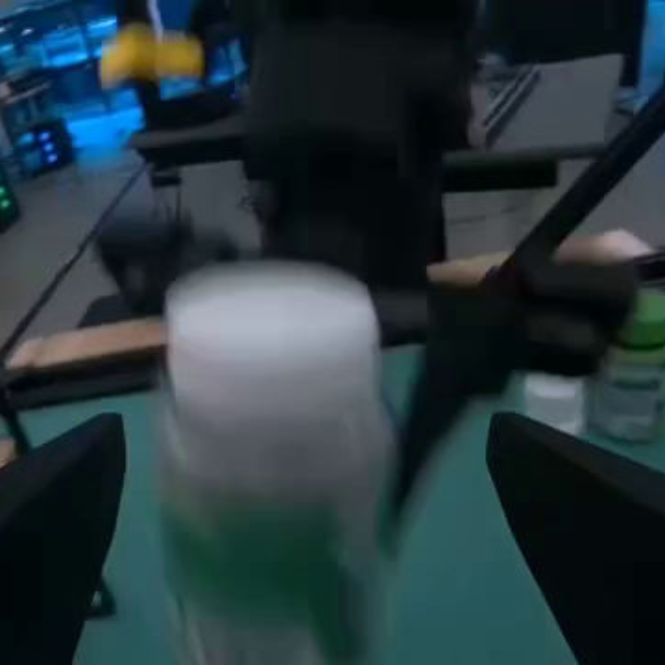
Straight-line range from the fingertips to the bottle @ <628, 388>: 36.0 cm.
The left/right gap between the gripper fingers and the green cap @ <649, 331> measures 23.1 cm to the right.
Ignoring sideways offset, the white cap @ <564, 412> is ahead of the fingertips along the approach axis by 23.6 cm.
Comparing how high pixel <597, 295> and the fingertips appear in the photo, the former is higher.
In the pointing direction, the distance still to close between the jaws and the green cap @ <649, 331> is 24.7 cm.
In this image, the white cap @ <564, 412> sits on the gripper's right.
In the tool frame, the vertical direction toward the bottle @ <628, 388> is down.
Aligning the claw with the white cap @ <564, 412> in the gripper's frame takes 18.2 cm to the right and 11.4 cm down.
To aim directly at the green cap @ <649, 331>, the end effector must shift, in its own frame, down.
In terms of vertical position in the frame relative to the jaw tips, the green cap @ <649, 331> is further up.
